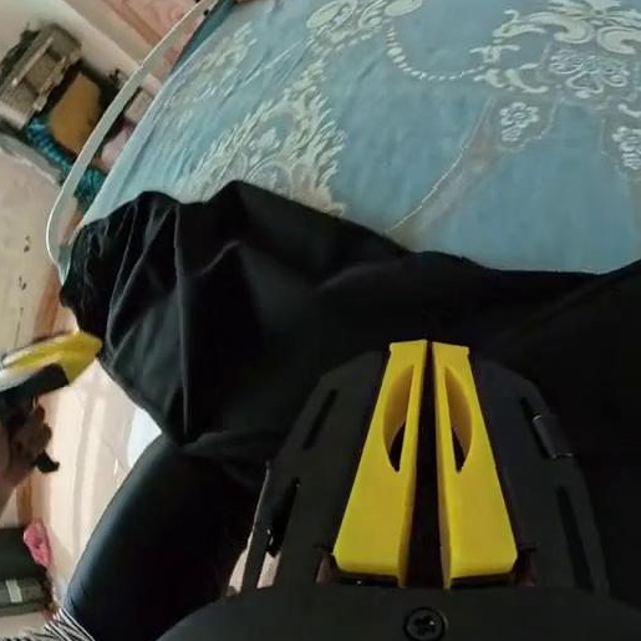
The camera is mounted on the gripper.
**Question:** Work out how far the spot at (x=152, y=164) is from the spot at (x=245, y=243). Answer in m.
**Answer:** 0.441

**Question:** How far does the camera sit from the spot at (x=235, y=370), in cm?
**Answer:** 30.8

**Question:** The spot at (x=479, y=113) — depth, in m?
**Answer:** 0.269

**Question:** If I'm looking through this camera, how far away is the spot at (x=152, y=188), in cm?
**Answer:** 57.2

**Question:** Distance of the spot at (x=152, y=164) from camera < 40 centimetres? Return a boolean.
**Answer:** false

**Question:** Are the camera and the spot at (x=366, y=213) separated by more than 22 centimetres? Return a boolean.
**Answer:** true

